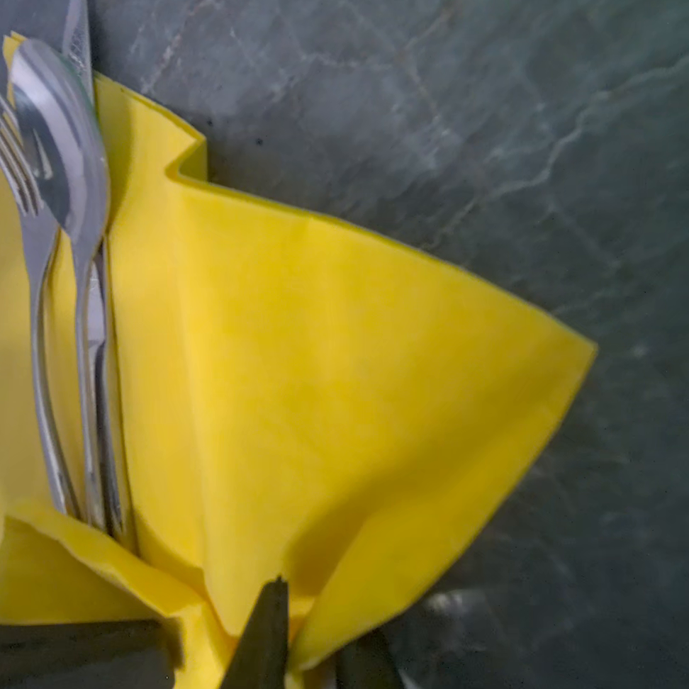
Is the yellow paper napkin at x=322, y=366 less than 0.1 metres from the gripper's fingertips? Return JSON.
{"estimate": true}

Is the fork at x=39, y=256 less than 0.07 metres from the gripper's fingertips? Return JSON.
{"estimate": false}

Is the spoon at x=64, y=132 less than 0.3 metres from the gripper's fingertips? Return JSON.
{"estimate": true}

